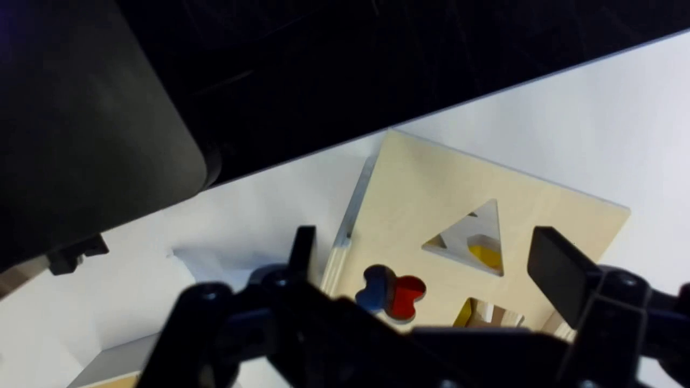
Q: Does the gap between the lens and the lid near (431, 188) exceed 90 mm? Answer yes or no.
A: yes
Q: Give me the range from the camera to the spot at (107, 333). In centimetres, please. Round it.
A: 51 cm
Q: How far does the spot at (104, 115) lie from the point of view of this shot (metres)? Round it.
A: 0.20 m
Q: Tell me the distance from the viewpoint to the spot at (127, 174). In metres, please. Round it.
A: 0.21 m
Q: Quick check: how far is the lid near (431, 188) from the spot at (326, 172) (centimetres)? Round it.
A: 16 cm
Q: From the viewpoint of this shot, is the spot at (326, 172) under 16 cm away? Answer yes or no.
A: no
